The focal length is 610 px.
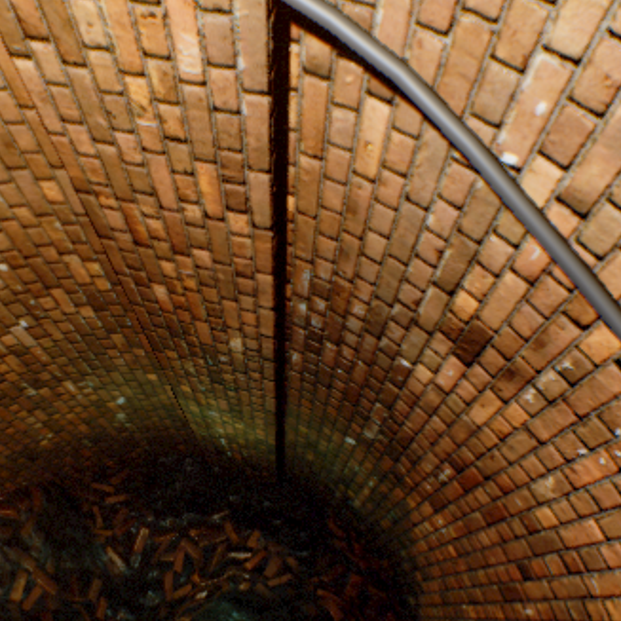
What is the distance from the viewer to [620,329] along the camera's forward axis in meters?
1.61

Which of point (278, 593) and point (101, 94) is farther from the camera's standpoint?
point (278, 593)

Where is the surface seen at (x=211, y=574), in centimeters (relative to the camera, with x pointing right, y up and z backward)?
(-97, -262, -563)

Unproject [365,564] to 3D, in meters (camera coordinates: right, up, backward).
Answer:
(0.53, -2.51, -5.84)

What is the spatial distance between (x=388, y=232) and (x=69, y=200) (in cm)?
139

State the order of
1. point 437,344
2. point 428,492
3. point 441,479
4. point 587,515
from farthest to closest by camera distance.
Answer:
1. point 428,492
2. point 441,479
3. point 437,344
4. point 587,515

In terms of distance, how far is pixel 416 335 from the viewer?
8.43 ft

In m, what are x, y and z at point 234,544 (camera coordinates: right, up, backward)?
(-0.78, -2.41, -5.95)

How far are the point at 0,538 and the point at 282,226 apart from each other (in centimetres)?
433

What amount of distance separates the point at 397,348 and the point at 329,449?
7.06 feet

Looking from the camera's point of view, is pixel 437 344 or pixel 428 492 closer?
pixel 437 344

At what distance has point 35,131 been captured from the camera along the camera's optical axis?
89.1 inches

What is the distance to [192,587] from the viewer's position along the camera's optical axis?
18.2 feet

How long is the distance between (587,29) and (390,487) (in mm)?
3351

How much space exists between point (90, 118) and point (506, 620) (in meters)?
3.10

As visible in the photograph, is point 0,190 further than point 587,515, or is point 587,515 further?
point 0,190

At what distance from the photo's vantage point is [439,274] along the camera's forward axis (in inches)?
85.9

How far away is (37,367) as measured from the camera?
13.1ft

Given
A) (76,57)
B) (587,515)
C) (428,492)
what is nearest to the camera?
(76,57)

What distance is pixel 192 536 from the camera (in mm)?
5958

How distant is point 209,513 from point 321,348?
12.4ft

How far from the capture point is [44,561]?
16.9 ft

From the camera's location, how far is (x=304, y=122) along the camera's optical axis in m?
1.97
